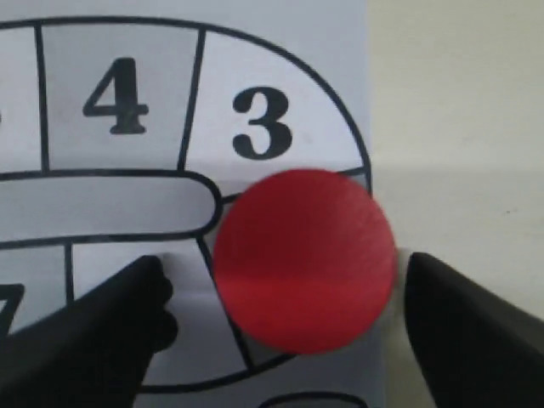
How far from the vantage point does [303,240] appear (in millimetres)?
77

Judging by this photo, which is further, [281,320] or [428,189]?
[428,189]

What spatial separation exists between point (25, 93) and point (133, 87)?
3.3 centimetres

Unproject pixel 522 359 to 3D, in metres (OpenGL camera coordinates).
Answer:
(0.040, -0.027, -0.067)

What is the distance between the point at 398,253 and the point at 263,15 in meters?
0.09

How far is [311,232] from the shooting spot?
7.7 centimetres

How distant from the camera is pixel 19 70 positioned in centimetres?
13.1

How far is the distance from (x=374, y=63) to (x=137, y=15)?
0.248ft

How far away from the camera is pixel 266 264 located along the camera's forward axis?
0.08 m

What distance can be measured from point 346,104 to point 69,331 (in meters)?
0.10

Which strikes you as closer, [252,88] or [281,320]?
[281,320]

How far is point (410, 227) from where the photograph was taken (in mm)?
130

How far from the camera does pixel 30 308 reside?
127 mm

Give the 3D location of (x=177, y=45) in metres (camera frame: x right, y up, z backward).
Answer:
(-0.029, 0.044, -0.131)

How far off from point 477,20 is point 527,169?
5.0 centimetres

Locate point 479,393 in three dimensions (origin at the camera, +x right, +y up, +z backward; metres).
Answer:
(0.039, -0.039, -0.080)

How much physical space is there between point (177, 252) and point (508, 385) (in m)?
0.09

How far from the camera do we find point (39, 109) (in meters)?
0.13

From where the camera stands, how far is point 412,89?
0.13 meters

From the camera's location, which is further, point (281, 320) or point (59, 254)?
point (59, 254)

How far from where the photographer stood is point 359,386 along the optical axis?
125mm
